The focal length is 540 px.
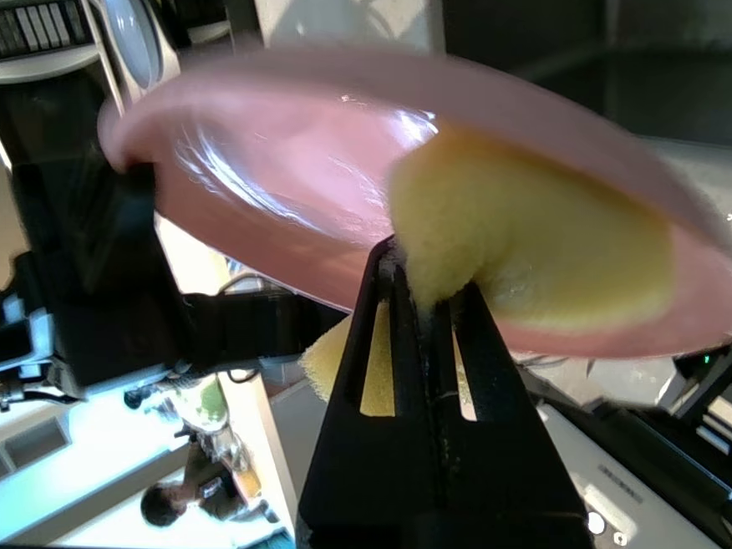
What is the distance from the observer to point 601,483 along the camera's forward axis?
1.456 ft

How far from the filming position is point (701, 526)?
1.446ft

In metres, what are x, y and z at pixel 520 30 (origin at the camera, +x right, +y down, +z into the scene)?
(0.127, -0.201, 0.443)

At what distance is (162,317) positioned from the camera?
267 millimetres

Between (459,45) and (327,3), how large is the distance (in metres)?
0.17

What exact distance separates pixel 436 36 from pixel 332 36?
0.494ft

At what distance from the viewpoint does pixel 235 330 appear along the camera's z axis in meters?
0.53

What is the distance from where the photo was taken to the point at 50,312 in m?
0.25

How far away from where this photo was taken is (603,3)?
18.95 inches

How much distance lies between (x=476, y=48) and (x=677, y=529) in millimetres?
415

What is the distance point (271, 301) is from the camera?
54.7cm

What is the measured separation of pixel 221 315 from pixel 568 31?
0.41 meters

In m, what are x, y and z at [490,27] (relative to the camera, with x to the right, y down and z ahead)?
(0.099, -0.196, 0.426)

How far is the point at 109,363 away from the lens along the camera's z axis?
0.830ft

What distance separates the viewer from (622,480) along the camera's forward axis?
455 millimetres

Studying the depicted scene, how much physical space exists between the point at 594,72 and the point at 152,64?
882mm

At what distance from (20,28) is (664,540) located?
146.4cm

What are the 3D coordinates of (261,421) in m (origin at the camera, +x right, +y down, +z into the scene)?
(-0.283, 0.396, 1.453)
